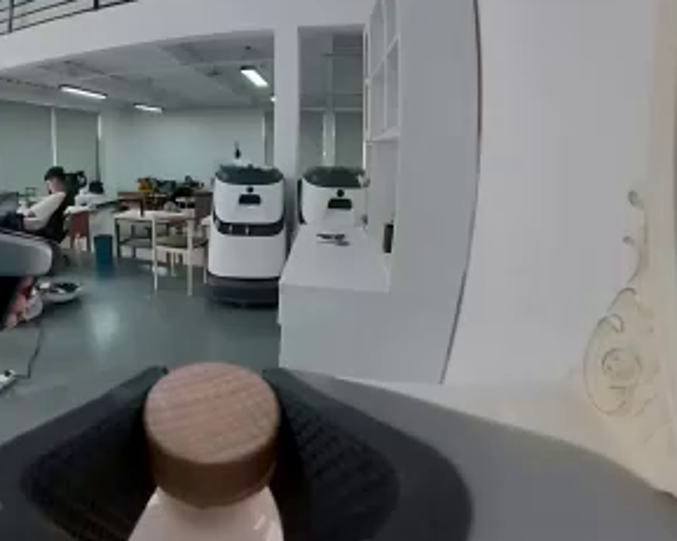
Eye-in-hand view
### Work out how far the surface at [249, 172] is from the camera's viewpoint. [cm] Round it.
245 cm

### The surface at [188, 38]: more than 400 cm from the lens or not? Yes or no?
no

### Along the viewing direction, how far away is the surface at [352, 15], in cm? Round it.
274 cm

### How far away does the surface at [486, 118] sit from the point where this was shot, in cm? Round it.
104 cm

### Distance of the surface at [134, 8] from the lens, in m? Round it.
2.53 m

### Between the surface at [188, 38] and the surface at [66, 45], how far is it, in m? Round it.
1.54 m

